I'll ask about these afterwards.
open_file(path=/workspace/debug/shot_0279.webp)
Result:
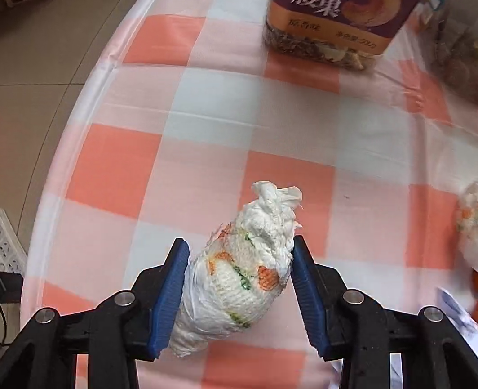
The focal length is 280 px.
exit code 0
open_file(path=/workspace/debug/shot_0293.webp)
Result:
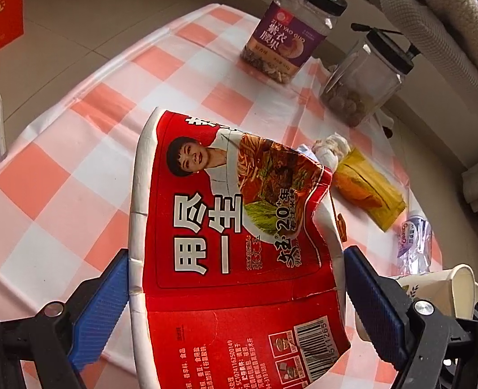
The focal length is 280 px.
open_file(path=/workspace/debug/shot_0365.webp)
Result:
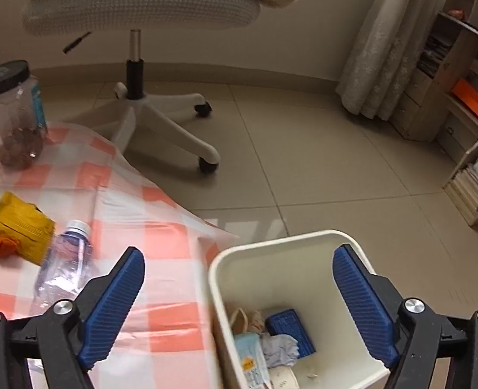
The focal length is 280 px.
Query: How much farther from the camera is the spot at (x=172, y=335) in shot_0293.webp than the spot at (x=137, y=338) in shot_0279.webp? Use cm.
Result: 3.0 centimetres
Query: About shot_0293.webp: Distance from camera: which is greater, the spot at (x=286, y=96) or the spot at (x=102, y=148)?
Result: the spot at (x=286, y=96)
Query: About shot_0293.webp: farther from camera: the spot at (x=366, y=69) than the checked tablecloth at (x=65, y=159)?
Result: yes
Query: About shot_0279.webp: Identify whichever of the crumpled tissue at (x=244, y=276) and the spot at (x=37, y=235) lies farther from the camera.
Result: the spot at (x=37, y=235)
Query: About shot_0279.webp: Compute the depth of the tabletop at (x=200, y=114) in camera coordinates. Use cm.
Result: 17.7 centimetres
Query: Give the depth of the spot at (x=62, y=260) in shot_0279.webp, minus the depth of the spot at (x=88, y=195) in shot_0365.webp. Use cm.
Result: -19.9 centimetres
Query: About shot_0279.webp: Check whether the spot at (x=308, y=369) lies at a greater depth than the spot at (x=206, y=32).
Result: no
